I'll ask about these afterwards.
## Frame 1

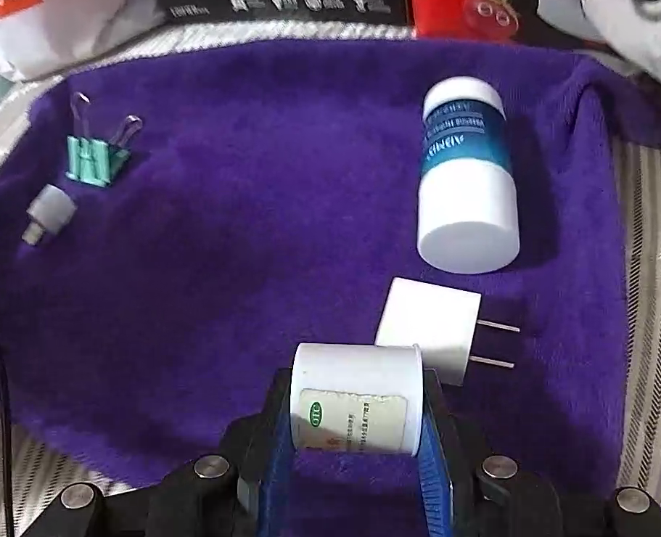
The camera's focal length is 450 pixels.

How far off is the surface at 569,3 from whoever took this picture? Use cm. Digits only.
17.4
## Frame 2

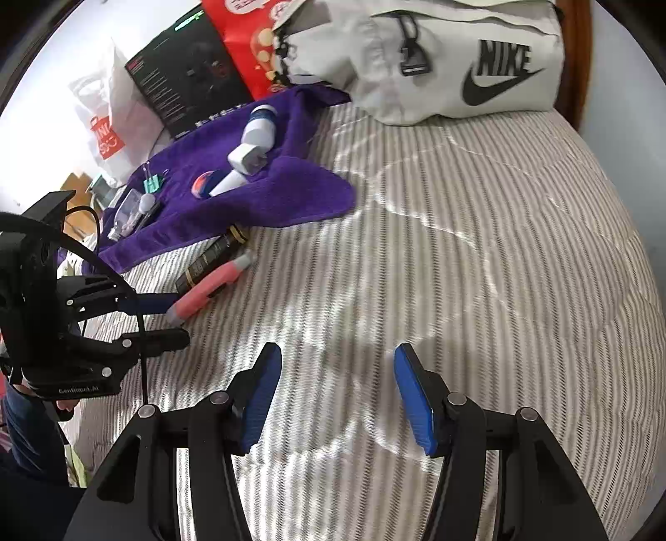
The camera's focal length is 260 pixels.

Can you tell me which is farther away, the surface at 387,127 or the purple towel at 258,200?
surface at 387,127
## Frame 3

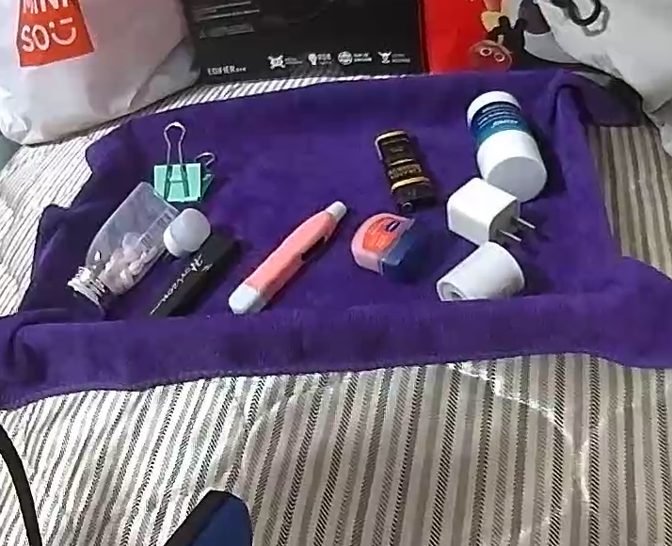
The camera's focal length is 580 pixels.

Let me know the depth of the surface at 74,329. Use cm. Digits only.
28.8
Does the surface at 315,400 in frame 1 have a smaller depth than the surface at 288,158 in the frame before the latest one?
Yes.
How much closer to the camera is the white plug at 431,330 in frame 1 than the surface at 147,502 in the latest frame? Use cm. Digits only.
12.1
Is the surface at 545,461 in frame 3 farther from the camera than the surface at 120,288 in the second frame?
Yes.
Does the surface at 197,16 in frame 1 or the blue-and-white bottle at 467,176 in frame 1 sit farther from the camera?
surface at 197,16 in frame 1
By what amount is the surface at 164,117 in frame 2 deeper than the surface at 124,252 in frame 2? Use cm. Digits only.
11.4
